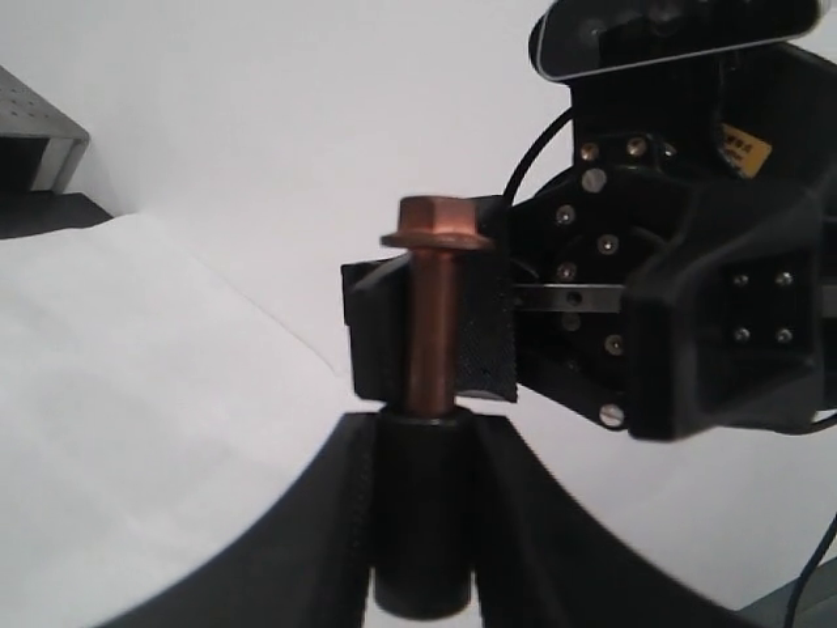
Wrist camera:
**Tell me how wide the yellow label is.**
1.0 cm

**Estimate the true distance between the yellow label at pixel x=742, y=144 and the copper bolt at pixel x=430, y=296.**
9.7 cm

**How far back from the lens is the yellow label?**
15.8 cm

